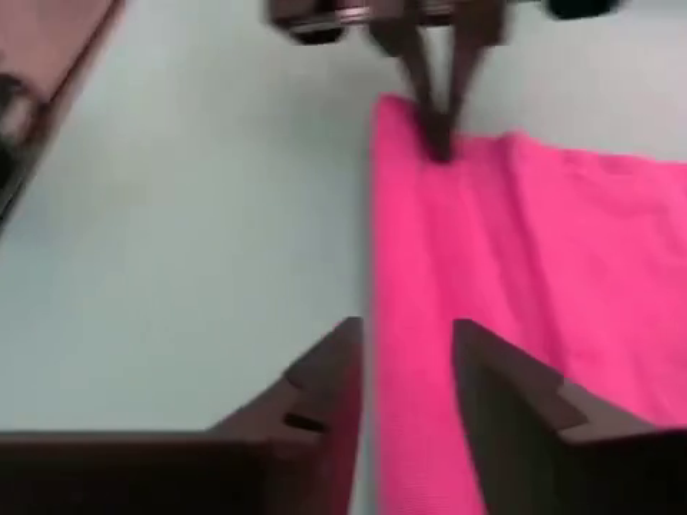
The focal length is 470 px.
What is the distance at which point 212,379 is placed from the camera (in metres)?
0.172

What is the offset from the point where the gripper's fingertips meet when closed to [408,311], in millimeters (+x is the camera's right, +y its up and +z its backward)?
(13, -3, -85)

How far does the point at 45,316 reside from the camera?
17.9 centimetres

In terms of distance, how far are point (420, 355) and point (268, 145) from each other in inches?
5.66

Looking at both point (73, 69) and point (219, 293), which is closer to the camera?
point (219, 293)

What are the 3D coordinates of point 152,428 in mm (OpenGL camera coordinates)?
(-65, -58, -159)

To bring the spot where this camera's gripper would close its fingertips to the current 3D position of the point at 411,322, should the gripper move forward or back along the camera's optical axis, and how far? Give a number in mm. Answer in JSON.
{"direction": "forward", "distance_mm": 83}

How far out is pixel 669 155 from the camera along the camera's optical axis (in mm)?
303

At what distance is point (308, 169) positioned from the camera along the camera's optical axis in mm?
249

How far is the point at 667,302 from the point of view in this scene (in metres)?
0.202

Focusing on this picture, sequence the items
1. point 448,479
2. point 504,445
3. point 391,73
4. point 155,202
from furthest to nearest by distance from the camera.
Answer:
point 391,73
point 155,202
point 448,479
point 504,445

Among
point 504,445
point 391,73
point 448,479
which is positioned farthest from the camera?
point 391,73

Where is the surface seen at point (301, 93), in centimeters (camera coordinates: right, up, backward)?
(-2.6, 10.2, -29.1)

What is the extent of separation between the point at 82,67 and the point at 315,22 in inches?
5.60

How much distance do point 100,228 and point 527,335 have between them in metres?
0.190

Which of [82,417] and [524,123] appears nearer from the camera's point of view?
[82,417]

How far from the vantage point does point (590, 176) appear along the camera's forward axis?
25.6 cm

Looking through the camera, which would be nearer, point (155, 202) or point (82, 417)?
point (82, 417)

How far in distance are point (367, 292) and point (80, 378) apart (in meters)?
0.114

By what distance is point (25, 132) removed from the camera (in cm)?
23.9

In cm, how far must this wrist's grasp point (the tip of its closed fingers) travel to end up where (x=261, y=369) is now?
8.5

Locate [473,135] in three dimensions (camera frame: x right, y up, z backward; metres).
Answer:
(0.081, 0.076, -0.287)

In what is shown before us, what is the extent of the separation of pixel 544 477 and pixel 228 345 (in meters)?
0.140

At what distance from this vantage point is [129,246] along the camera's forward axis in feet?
0.667

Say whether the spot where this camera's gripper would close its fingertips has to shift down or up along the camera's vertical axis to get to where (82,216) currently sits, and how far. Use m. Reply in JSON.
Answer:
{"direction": "up", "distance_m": 0.037}

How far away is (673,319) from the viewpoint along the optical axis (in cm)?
19.6

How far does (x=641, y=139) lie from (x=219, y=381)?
12.38 inches
